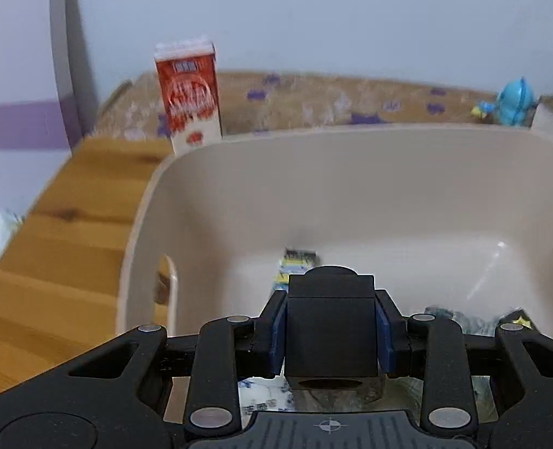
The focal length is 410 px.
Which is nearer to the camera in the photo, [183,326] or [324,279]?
[324,279]

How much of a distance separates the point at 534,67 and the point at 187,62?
0.520 metres

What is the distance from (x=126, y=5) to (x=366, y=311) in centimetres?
62.4

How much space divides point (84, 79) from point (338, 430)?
751mm

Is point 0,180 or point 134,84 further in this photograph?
point 0,180

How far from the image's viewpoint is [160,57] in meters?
0.343

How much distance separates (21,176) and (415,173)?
71.9 centimetres

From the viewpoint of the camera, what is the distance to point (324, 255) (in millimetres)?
330

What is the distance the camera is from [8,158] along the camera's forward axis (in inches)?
25.63

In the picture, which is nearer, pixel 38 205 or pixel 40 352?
pixel 40 352

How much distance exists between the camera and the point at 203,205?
280 millimetres

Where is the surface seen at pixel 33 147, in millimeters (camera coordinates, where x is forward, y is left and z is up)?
(626, 443, 129)

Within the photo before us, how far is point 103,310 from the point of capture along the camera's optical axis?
0.309 meters

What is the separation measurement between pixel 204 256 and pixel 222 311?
0.044m

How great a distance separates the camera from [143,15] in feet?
1.823

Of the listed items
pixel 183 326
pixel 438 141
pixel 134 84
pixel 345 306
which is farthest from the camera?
pixel 134 84

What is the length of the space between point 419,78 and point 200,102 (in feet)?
1.189

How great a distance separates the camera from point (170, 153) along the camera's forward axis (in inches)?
18.01

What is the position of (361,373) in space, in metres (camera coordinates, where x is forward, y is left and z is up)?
(0.117, -0.025, -0.046)

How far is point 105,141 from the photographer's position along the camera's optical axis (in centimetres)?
48.2

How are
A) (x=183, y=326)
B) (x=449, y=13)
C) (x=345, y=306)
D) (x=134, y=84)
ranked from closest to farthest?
(x=345, y=306), (x=183, y=326), (x=449, y=13), (x=134, y=84)

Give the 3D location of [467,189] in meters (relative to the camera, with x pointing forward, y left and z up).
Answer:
(0.298, -0.152, 0.027)

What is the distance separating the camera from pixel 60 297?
0.318 m
